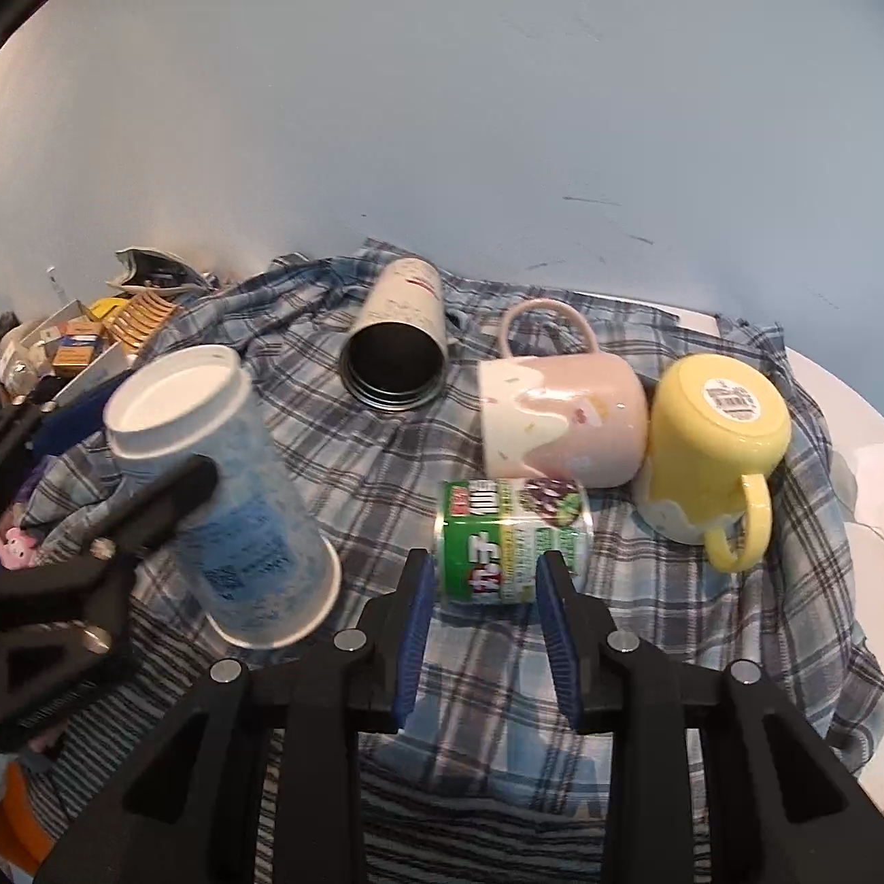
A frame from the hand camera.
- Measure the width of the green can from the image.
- 0.072 metres
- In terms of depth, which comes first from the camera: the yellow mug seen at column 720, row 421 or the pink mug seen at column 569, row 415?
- The yellow mug
